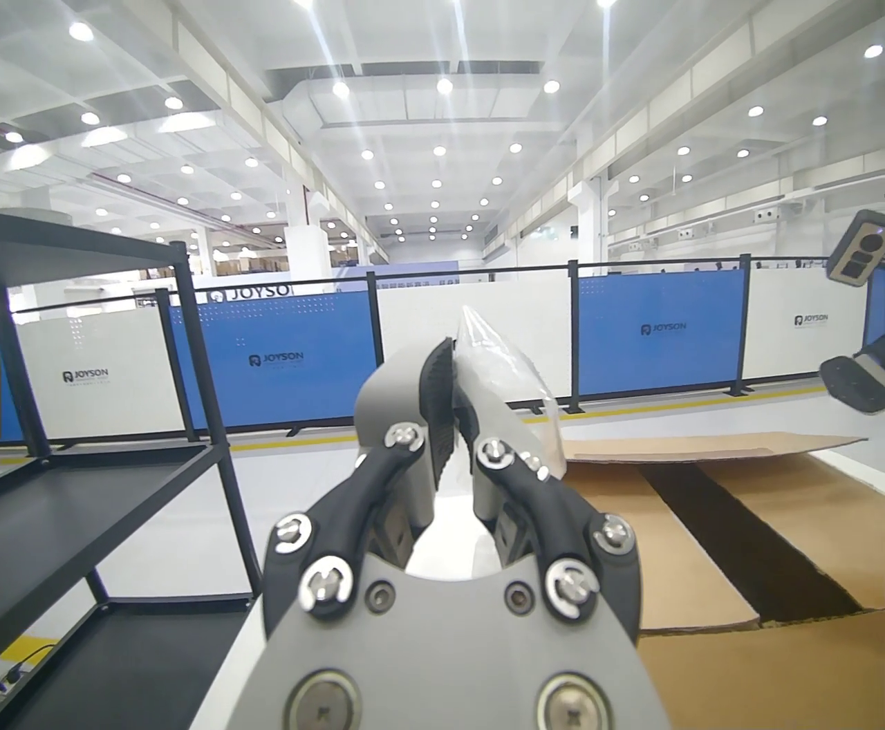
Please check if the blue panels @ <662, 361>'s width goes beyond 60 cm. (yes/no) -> Yes.
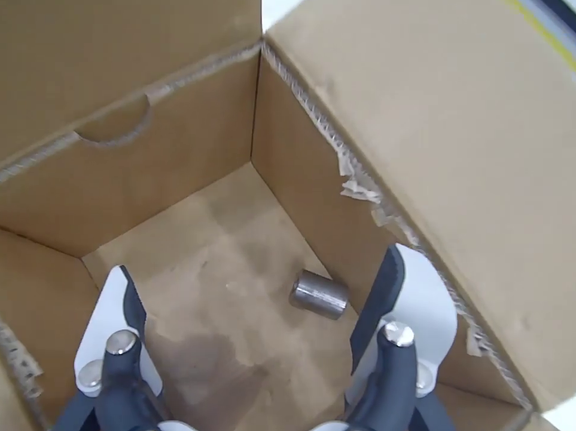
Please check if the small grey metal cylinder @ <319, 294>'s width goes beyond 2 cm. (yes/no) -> Yes.
